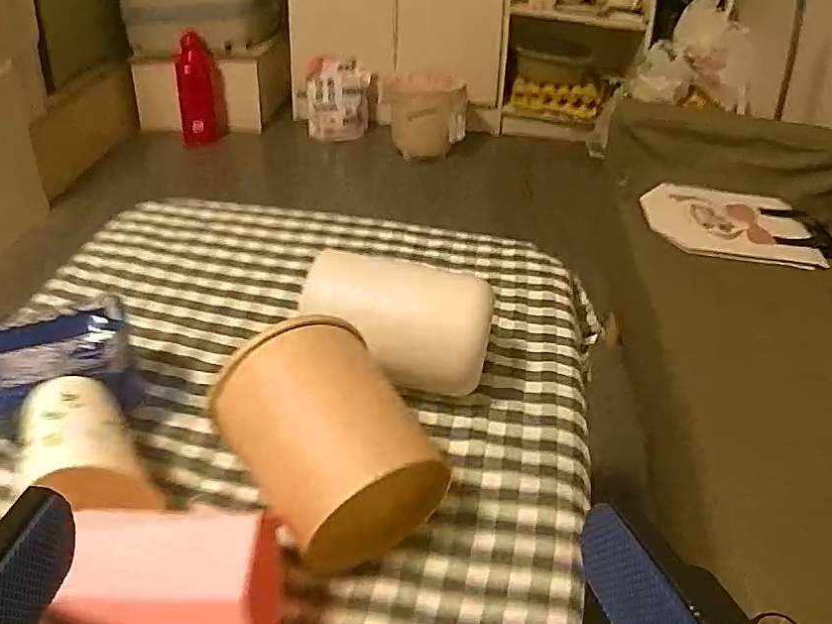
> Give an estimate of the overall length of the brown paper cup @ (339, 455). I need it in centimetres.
11.1
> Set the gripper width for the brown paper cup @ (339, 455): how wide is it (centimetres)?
7.0
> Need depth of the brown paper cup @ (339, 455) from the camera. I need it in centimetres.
23.1
